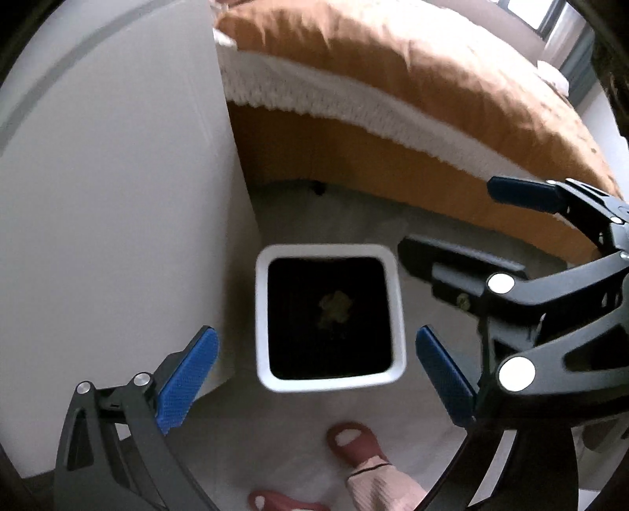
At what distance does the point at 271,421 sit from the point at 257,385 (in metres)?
0.104

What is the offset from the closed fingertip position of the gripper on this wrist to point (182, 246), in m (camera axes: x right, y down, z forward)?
(-0.120, -0.049, 0.067)

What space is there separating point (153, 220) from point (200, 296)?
5.18 inches

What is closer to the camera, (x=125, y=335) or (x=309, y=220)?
(x=125, y=335)

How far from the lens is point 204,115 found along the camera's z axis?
6.82 inches

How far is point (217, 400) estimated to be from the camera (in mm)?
519

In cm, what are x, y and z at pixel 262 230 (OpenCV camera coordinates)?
(-14.6, -9.0, 67.1)

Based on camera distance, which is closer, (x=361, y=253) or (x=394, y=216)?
(x=361, y=253)

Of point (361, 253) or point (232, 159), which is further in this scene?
point (361, 253)

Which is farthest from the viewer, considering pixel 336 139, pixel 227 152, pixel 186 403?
pixel 336 139

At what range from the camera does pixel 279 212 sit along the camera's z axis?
2.271 ft

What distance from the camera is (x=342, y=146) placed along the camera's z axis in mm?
417

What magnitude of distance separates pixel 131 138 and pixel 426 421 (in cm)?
81.2

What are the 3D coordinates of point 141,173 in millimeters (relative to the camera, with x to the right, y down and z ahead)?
(-109, -57, 117)

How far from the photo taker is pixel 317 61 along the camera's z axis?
248mm

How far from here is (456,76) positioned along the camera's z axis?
24.5 cm

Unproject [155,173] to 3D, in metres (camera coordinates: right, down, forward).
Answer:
(-0.109, -0.061, 0.132)

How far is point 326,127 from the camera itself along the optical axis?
0.370 m

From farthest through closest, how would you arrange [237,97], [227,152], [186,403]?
[237,97], [227,152], [186,403]

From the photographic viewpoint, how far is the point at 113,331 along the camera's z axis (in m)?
0.109

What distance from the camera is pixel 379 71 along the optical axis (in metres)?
0.254

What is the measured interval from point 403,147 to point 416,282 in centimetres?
41.2

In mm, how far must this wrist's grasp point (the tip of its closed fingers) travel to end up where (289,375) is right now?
218

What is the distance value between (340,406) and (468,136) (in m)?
0.655

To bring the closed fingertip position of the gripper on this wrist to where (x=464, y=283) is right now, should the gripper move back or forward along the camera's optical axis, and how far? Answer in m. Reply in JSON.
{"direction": "back", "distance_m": 0.061}

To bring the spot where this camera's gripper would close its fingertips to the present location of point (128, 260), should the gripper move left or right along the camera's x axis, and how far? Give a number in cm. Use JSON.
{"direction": "left", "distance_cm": 11.9}

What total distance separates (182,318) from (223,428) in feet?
1.585
